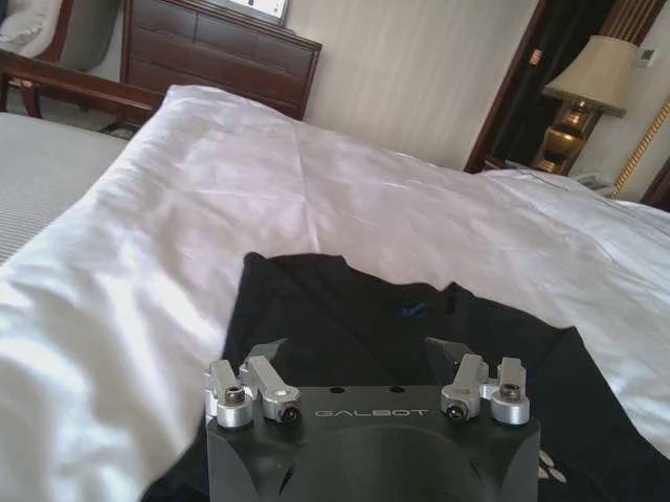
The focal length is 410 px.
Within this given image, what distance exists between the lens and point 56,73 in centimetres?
121.6

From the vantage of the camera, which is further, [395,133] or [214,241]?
[395,133]

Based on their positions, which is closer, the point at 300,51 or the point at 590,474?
the point at 590,474

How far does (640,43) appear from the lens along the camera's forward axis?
87.81 inches

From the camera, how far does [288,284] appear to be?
402mm

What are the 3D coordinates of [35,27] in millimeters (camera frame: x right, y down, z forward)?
(-1656, -1258, 2247)

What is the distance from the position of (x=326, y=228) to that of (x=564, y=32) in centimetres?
346.5

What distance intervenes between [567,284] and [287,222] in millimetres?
506

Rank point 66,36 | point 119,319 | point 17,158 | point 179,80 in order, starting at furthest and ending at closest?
point 179,80
point 66,36
point 17,158
point 119,319

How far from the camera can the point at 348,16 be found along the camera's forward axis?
300.3cm

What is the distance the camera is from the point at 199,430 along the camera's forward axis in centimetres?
26.6

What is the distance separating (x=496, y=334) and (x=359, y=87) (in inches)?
122.28

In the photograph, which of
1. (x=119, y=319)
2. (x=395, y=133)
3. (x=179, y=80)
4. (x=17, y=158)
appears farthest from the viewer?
(x=395, y=133)

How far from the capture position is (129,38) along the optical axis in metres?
2.433

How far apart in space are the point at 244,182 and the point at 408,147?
3.078 metres

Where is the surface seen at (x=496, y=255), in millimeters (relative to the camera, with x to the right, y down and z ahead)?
(287, -2, 742)

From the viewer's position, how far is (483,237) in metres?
0.815

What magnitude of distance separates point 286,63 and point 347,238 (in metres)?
2.406

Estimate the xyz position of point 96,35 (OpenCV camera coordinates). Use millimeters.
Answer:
(-1474, -1361, 2506)

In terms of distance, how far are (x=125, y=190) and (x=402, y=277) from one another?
0.387m

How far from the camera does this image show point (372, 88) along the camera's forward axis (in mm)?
3271

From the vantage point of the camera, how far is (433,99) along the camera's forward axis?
3395 millimetres

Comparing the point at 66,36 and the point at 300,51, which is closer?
the point at 66,36
